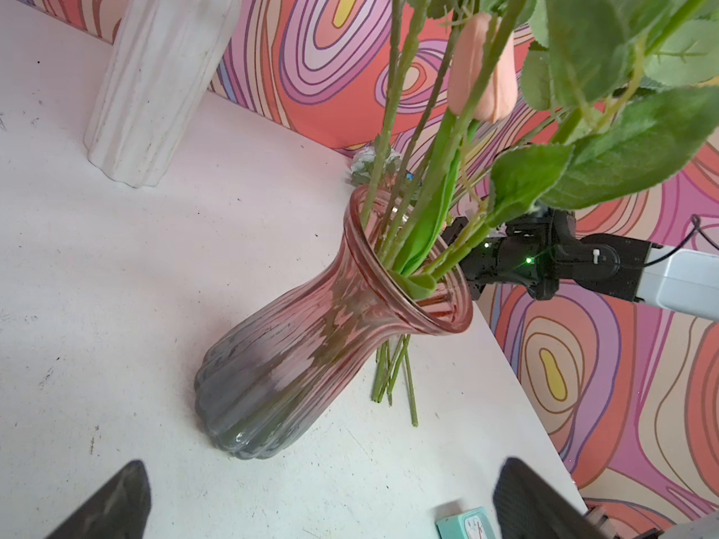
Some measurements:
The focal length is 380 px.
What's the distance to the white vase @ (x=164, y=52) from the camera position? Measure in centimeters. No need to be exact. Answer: 29 centimeters
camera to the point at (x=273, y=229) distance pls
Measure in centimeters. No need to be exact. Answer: 51 centimeters
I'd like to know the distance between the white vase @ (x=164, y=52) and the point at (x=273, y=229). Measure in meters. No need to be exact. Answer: 0.24 meters
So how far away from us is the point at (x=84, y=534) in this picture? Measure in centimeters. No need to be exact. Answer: 7 centimeters
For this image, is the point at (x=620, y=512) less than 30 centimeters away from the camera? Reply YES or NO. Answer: NO
